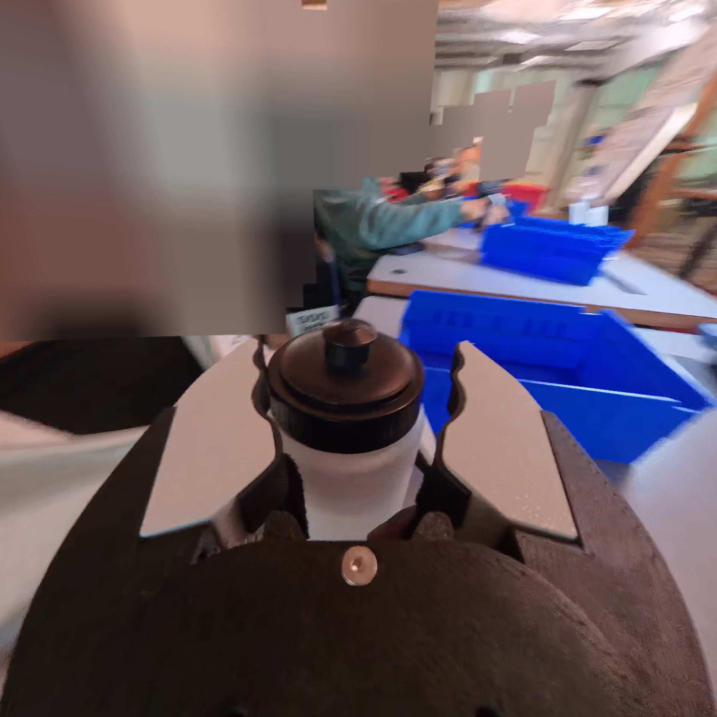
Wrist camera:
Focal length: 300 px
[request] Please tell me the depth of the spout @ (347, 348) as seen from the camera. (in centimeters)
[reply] Close to 11.2 cm.
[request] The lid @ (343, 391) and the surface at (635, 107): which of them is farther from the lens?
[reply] The surface at (635, 107) is further.
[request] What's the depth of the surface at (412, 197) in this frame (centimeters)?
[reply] 117.1 cm or so.
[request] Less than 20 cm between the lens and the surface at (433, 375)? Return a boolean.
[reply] False
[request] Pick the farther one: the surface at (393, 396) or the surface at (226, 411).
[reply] My answer is the surface at (393, 396).
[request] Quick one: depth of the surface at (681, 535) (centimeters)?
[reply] Estimated at 27.2 cm.
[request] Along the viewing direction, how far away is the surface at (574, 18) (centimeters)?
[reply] 444.0 cm or so.
